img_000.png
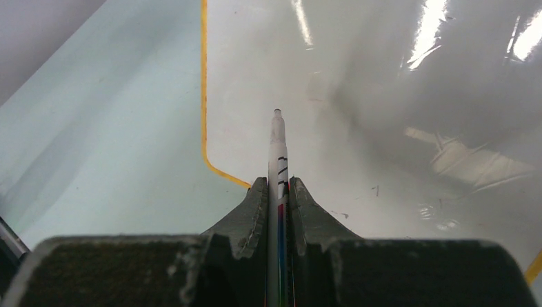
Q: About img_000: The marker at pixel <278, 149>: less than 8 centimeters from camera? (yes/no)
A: No
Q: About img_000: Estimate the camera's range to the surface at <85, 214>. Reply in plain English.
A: The surface at <85, 214> is at a depth of 38.2 centimeters.
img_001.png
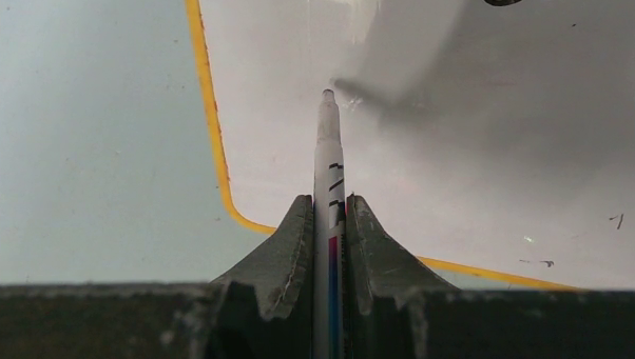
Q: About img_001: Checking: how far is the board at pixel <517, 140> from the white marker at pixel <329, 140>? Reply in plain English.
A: Straight-line distance, the board at pixel <517, 140> to the white marker at pixel <329, 140>: 7.7 centimeters.
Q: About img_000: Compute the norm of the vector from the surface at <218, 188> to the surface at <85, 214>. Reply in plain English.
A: The surface at <218, 188> and the surface at <85, 214> are 18.3 centimeters apart.
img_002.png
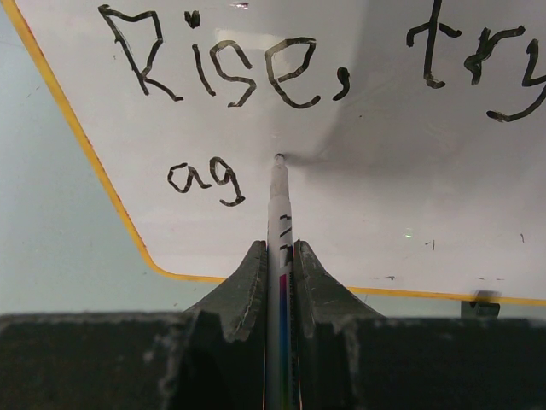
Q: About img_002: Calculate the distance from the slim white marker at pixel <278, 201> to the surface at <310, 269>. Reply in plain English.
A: Between the slim white marker at pixel <278, 201> and the surface at <310, 269>, the distance is 5.2 centimeters.
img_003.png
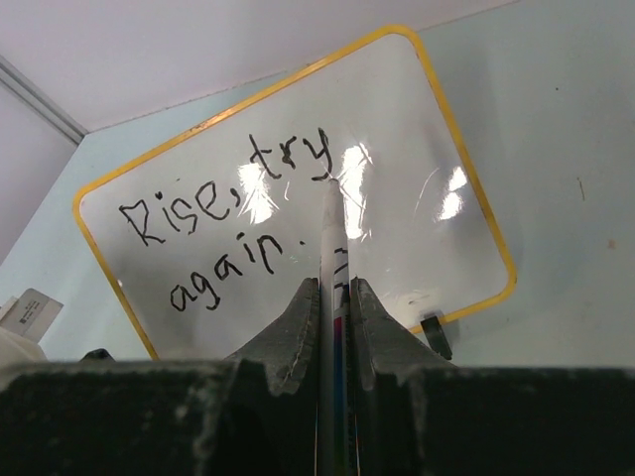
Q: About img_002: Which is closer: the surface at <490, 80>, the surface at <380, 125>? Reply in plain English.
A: Of the surface at <490, 80> and the surface at <380, 125>, the one in front from the camera's view is the surface at <490, 80>.
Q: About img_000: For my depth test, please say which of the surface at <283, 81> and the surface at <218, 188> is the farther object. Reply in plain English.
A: Comparing how far the surface at <283, 81> and the surface at <218, 188> are from the camera, the farther is the surface at <218, 188>.
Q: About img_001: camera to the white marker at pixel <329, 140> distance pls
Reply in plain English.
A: From the look of it, the white marker at pixel <329, 140> is 16.3 centimeters from the camera.
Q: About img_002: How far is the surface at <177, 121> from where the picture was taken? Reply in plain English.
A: The camera is separated from the surface at <177, 121> by 17.3 centimeters.
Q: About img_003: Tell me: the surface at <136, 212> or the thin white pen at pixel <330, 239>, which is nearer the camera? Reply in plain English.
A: Of the surface at <136, 212> and the thin white pen at pixel <330, 239>, nearest the camera position is the thin white pen at pixel <330, 239>.
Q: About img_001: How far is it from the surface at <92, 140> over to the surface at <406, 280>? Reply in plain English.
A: Between the surface at <92, 140> and the surface at <406, 280>, the distance is 28.7 centimeters.
